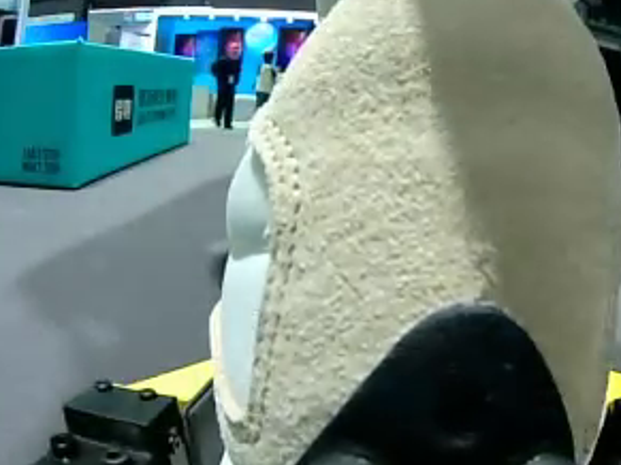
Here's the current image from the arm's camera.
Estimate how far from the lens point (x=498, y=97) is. 62 mm
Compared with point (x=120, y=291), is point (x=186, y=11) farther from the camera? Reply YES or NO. YES
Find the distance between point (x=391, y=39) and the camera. 64 mm
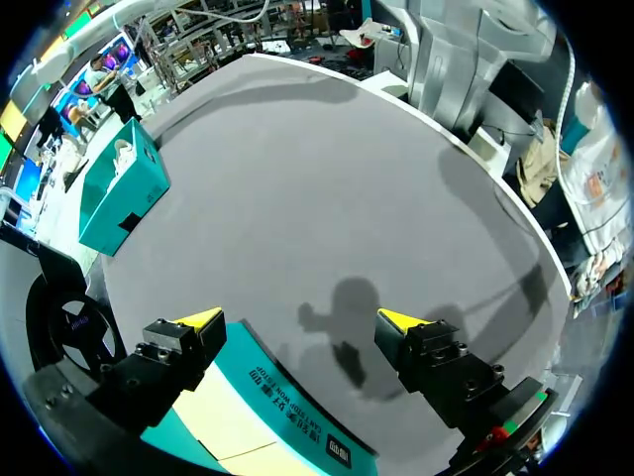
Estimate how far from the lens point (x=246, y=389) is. 182 mm
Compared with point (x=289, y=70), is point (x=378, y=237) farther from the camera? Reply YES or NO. NO
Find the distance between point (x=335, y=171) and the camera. 403 mm
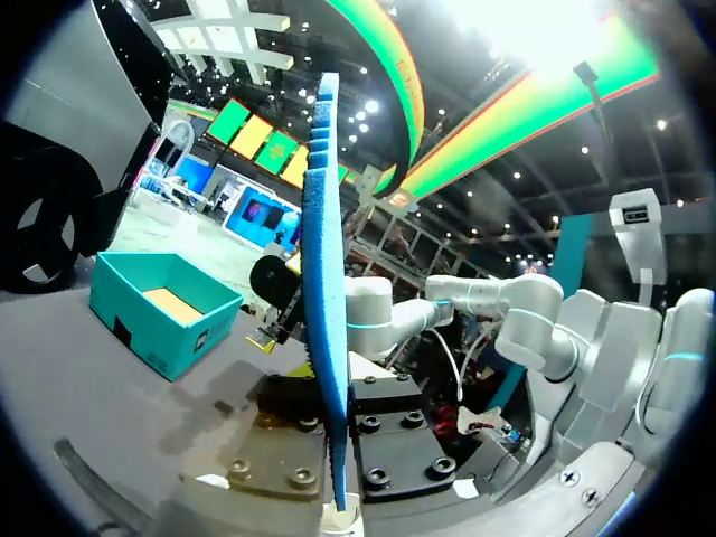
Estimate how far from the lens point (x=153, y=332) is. 315 mm
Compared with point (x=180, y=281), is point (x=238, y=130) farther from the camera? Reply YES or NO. YES
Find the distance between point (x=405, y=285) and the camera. 2612 mm
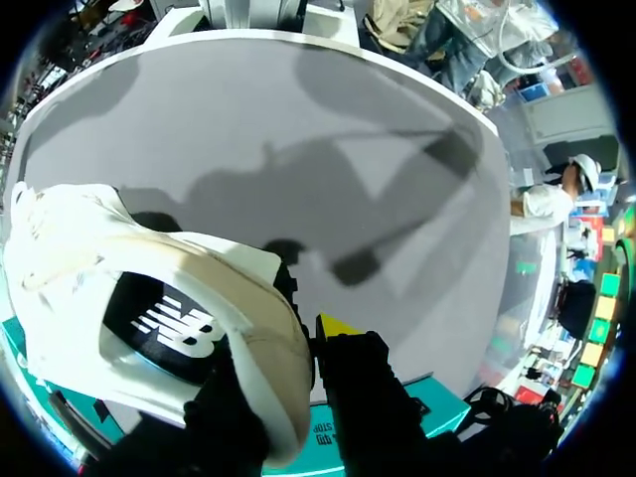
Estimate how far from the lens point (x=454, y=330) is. 344 mm
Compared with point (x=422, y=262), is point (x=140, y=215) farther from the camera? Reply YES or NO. NO
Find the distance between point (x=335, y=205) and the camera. 269 mm
